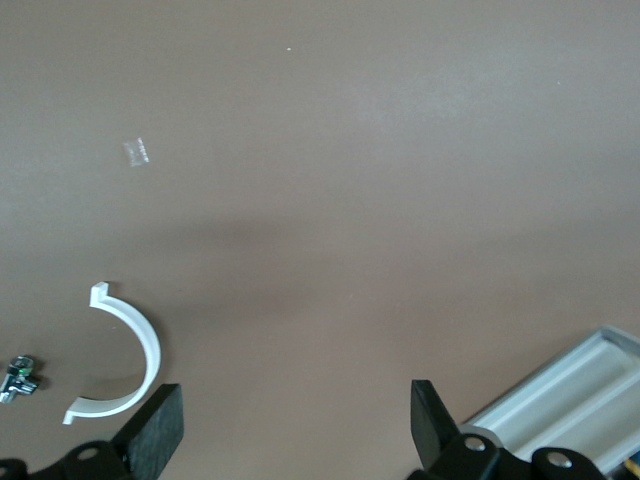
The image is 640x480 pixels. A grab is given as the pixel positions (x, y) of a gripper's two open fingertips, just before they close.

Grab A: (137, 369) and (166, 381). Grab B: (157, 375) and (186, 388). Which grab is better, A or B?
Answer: A

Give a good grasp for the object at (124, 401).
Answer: [[141, 369], [165, 375]]

